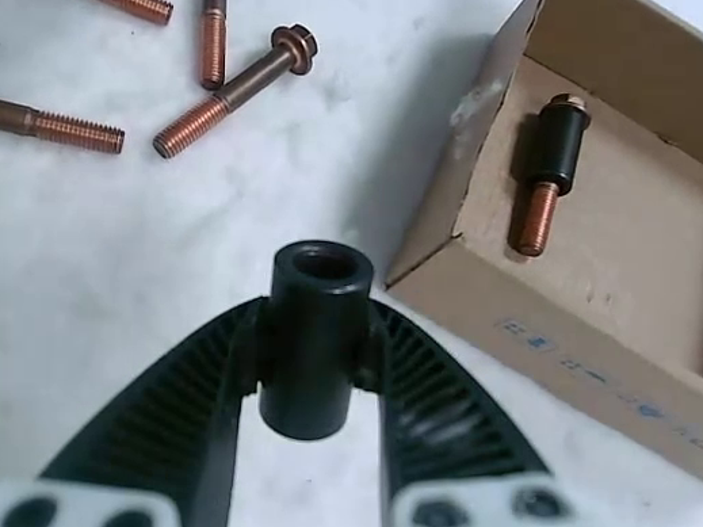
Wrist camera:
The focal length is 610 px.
> Give the true size of the short black cylindrical sleeve along its longest axis. A rough figure will do.
41 mm
> Which is farther from the spot the photo was taken from, the brown cardboard box or the short black cylindrical sleeve?
The brown cardboard box
> Distance, the short black cylindrical sleeve @ (314, 344) to the brown cardboard box @ (459, 222)? A rough figure will do.
77 mm
> Give me the width of the short black cylindrical sleeve, please. A rough figure will do.
19 mm
